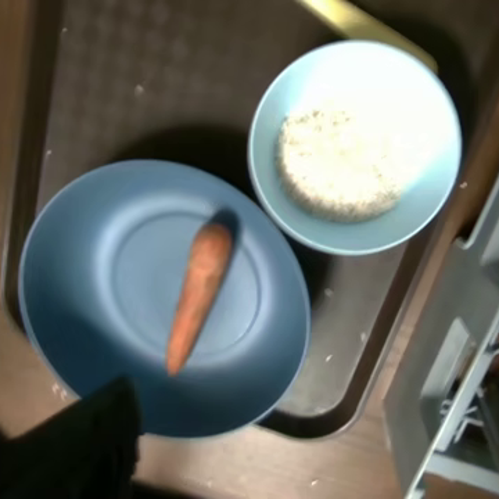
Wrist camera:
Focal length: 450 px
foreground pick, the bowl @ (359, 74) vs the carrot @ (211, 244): The bowl
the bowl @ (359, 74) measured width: 12.2cm
